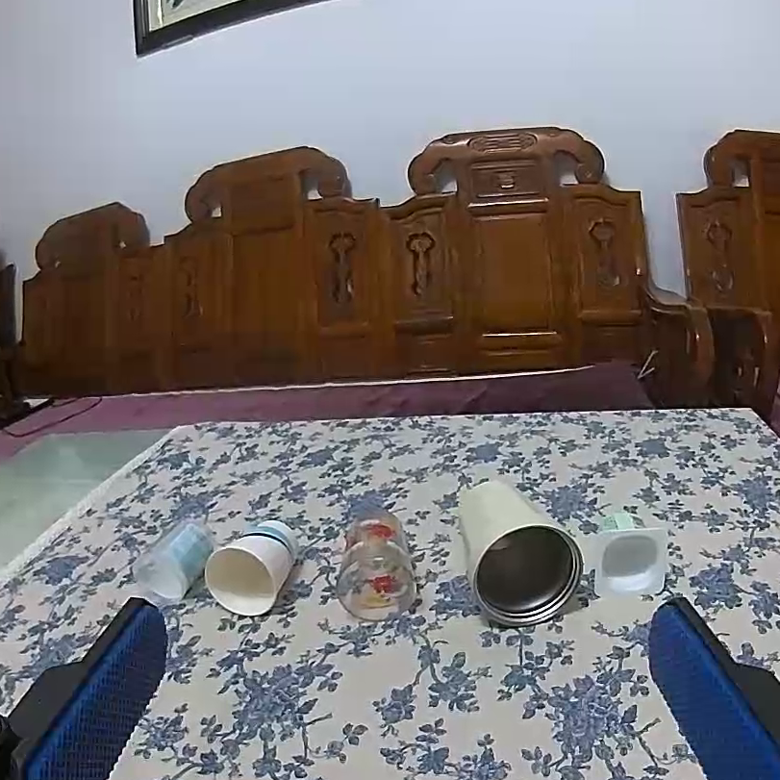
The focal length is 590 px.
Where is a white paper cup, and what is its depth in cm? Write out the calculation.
Position in the image: (247, 571)
Opposite edges: (221, 546), (285, 584)
Apparent span = sqrt((285 - 221)^2 + (584 - 546)^2) = 74 px
Physical span: about 6.5 cm
Distance from the camera = focal length * physical span / apparent span = 590 * 6.5 / 74 = 51.8 cm
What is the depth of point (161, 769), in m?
0.343
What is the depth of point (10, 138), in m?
1.713
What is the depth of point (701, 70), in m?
1.238
